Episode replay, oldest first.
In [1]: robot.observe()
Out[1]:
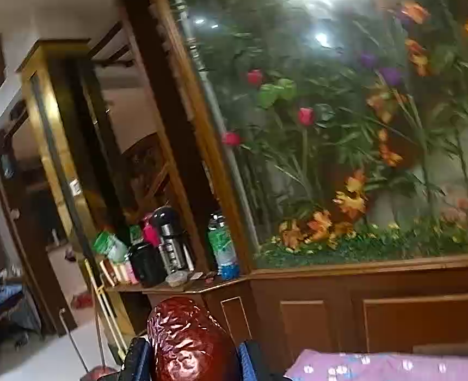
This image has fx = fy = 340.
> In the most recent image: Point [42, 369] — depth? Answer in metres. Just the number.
2.41
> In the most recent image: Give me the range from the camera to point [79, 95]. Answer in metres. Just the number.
2.16
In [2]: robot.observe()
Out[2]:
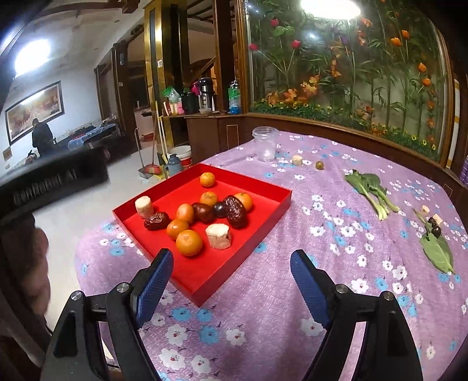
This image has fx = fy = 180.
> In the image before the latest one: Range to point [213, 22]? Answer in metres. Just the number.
1.46
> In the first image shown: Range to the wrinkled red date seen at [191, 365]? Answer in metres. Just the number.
0.09
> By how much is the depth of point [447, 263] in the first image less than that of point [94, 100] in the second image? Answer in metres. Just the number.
1.99
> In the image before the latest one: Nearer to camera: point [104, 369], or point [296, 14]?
point [296, 14]
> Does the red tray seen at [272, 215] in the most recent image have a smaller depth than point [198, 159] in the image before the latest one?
yes
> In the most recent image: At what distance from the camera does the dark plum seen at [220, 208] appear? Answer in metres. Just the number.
0.29
